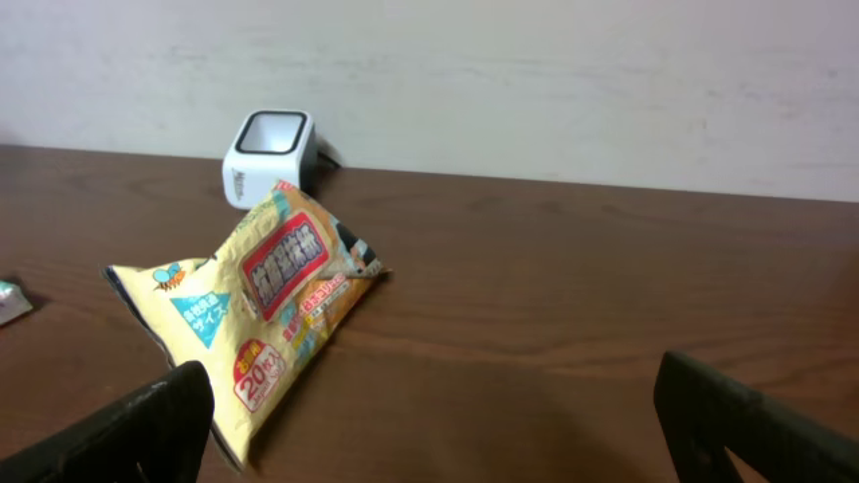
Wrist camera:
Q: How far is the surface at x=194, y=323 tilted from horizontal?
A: approximately 51°
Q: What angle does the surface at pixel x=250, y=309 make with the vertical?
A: approximately 17°
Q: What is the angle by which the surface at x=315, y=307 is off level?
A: approximately 56°
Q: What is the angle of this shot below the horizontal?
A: approximately 32°
